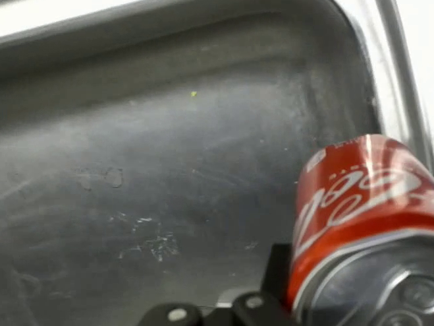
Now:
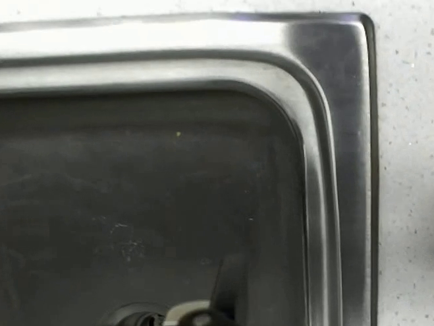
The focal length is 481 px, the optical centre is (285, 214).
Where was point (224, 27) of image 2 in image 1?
out of view
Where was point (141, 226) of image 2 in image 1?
[169, 216]
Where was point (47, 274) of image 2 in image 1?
[70, 294]
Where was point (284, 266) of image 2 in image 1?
hidden
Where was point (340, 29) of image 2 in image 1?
out of view
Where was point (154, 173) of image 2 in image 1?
[173, 149]
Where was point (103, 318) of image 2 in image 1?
out of view
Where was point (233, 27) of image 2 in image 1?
out of view
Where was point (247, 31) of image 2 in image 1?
out of view
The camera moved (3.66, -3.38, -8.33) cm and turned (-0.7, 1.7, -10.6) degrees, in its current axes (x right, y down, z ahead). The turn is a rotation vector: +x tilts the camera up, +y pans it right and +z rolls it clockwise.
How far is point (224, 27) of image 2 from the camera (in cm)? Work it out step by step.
Match in image 1: out of view, so can't triangulate
Depth by eye ≈ 29.8 cm
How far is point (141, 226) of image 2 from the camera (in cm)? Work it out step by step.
Match in image 1: (169, 216)
Lens distortion: small
With the camera's turn undone = (169, 216) rotated by (0.7, -1.7, 10.6) degrees = (156, 187)
Parallax in y = 187 − 226 = -39 px
Pixels from centre = 187 − 214 = -27 px
Depth = (focal length × move down − pixels from centre × move ahead) ÷ parallax = (481 × (-3.38) − (-27) × (-8.33)) ÷ (-39) = (-1625.78 − 224.91) ÷ (-39) = -1850.69 ÷ (-39) = 47.5 cm
